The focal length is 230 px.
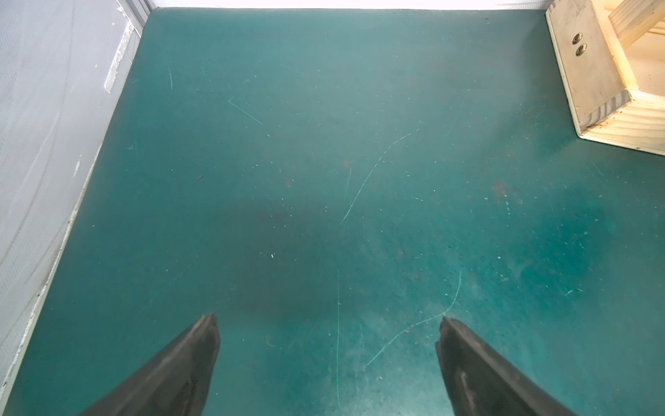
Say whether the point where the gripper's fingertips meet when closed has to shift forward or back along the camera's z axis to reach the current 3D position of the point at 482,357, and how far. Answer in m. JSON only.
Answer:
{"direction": "back", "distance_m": 0.020}

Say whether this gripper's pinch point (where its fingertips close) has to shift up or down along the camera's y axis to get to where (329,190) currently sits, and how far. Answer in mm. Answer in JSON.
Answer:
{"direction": "up", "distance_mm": 59}

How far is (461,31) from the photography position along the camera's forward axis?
33.3 cm

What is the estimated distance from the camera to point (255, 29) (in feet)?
1.05

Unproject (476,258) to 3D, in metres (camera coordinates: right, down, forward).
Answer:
(0.131, 0.048, 0.207)

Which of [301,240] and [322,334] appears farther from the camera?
[301,240]

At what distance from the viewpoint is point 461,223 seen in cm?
21.9

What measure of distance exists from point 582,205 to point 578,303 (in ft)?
0.31

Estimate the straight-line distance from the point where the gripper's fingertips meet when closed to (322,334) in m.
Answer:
0.10

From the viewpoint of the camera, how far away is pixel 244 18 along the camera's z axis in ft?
1.09

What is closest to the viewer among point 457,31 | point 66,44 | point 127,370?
point 127,370

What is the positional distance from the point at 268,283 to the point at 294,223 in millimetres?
53

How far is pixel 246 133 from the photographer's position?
0.25 m

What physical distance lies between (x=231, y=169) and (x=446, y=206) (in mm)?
215

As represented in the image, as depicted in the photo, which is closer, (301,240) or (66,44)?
(301,240)

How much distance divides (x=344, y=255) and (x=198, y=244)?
12.9cm

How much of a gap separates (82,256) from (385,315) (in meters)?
0.26

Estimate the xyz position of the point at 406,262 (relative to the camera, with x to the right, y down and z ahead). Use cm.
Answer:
(6.7, 5.1, 20.3)

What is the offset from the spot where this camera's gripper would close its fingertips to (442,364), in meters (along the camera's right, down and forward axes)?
(0.047, 0.013, 0.001)

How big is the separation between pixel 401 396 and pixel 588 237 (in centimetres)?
22.1

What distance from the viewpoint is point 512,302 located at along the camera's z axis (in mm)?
193

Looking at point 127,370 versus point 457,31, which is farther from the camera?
point 457,31

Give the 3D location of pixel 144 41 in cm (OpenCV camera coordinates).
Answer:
(-24.4, -19.7, 30.9)

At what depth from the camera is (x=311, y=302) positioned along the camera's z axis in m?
0.19

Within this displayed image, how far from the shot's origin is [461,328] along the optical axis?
91 millimetres

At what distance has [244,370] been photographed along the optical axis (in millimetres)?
170

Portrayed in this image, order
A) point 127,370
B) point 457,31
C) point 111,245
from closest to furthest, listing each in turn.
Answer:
1. point 127,370
2. point 111,245
3. point 457,31
